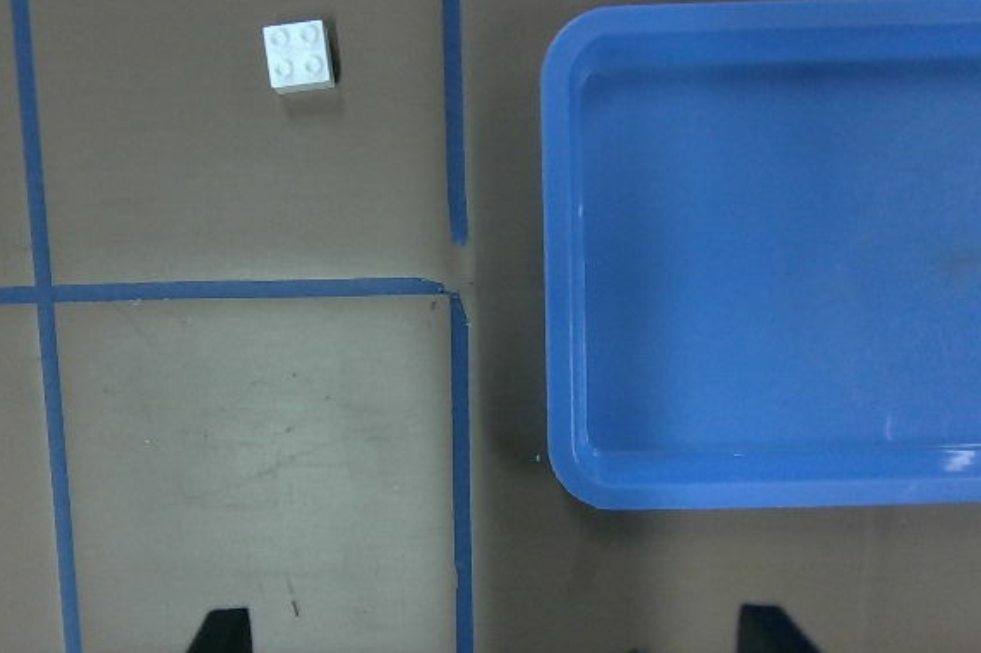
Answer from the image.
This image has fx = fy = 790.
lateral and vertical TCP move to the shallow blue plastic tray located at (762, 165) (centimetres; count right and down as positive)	16, -12
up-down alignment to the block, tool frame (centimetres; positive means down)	-18
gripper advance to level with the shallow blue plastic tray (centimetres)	28
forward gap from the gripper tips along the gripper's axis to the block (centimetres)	28
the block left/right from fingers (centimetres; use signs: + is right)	-9
